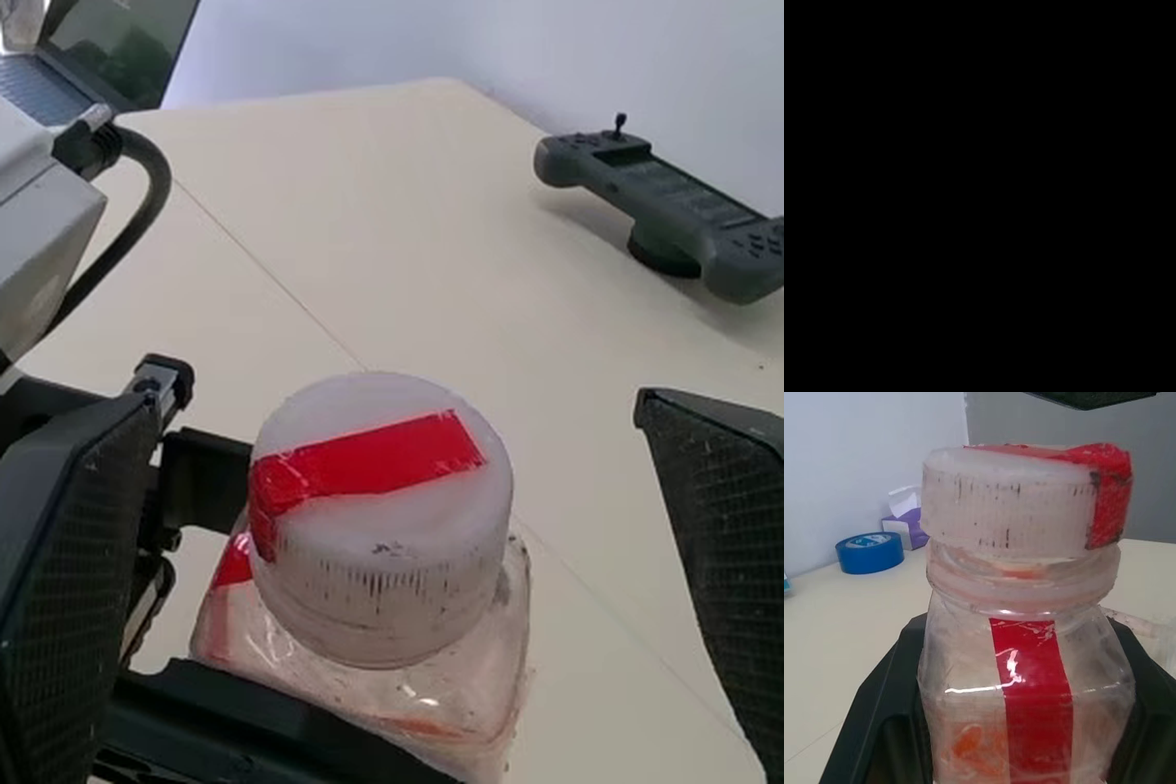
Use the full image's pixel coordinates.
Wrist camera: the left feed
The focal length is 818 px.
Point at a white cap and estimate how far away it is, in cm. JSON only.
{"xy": [384, 518], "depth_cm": 10.6}
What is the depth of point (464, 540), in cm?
10.4
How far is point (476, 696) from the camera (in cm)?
11.6
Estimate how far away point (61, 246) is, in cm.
12.4
